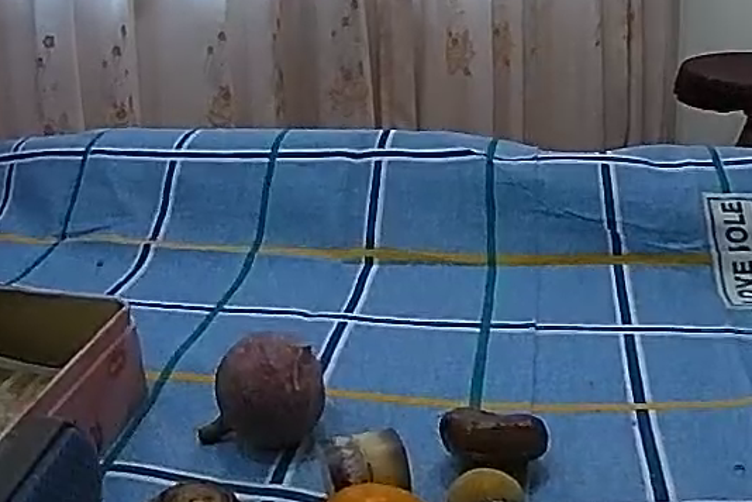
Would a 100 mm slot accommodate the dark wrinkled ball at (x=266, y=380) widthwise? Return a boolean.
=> True
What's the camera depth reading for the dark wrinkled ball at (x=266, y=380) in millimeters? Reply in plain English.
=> Approximately 339 mm.
